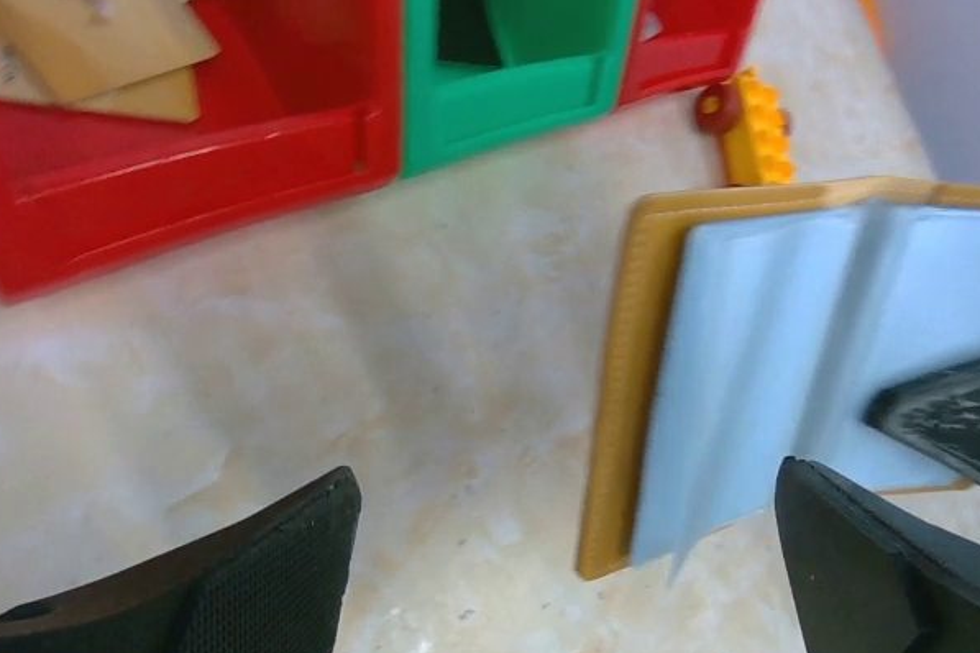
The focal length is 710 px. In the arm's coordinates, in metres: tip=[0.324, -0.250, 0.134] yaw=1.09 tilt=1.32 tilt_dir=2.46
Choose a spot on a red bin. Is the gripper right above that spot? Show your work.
Red bin: pixel (81, 189)
Going straight down, the gripper lands at: (367, 549)
Error right in the image ~ -0.100 m
Error up in the image ~ 0.070 m
Image right, in the arm's axes = (cos(yaw), sin(yaw)) = (cos(1.09), sin(1.09)) = (0.462, 0.887)
Image up, in the arm's axes = (-sin(yaw), cos(yaw)) = (-0.887, 0.462)
Move = error right * image right + error up * image up = -0.100 * (0.462, 0.887) + 0.070 * (-0.887, 0.462) = (-0.108, -0.056) m
Target = tip + move = (0.324, -0.250) + (-0.108, -0.056) = (0.216, -0.306) m
Distance to move = sqrt((-0.108)**2 + (-0.056)**2) = 0.122 m
Lined up (within 0.02 m)? 0.122 >= 0.02, so no
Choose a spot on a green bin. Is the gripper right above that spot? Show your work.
Green bin: pixel (486, 91)
Going straight down, the gripper lands at: (367, 549)
Error right in the image ~ 0.005 m
Error up in the image ~ 0.157 m
Image right, in the arm's axes = (cos(yaw), sin(yaw)) = (cos(1.09), sin(1.09)) = (0.462, 0.887)
Image up, in the arm's axes = (-sin(yaw), cos(yaw)) = (-0.887, 0.462)
Move = error right * image right + error up * image up = 0.005 * (0.462, 0.887) + 0.157 * (-0.887, 0.462) = (-0.137, 0.077) m
Target = tip + move = (0.324, -0.250) + (-0.137, 0.077) = (0.187, -0.173) m
Distance to move = sqrt((-0.137)**2 + 0.077**2) = 0.157 m
Lined up (within 0.02 m)? 0.157 >= 0.02, so no
